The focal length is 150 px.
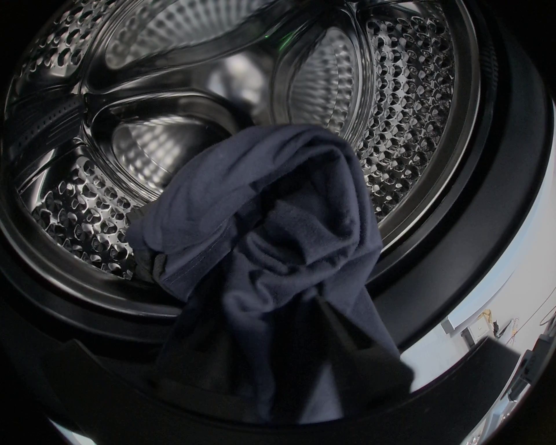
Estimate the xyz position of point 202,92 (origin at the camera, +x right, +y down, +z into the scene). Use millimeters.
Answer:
(-96, -164, 141)

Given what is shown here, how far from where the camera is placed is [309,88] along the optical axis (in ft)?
0.594

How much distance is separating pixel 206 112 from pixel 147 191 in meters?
0.174

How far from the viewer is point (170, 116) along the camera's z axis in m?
0.151

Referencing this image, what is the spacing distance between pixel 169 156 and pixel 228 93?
0.431ft

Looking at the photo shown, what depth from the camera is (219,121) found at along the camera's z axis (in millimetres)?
179

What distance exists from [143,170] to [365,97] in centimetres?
41.0

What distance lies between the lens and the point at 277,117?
197 millimetres

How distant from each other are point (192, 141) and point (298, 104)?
0.172m

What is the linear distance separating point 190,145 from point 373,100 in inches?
12.45

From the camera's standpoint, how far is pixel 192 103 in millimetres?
149

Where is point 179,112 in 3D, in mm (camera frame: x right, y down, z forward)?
(-133, -149, 152)

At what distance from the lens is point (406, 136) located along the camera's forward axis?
0.167 meters

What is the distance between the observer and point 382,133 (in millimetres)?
202

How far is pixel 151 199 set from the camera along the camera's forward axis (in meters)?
0.224

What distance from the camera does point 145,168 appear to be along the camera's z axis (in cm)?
19.1

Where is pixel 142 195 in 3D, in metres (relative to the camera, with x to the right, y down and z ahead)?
(-0.242, -0.048, 0.210)
